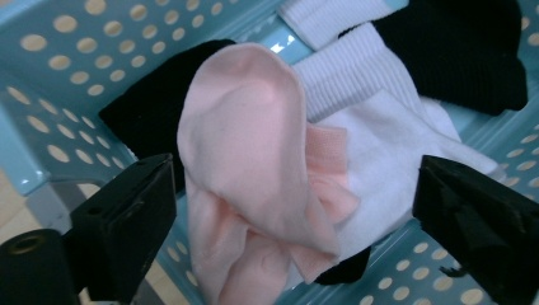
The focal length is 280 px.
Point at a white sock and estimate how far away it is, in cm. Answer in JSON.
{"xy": [388, 139], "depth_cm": 16.1}
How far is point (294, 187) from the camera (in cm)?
13.1
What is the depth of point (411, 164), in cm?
16.2
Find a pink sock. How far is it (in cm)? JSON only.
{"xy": [254, 165], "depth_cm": 14.0}
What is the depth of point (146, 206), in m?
0.074
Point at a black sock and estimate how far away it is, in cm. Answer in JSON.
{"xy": [146, 115], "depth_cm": 17.5}
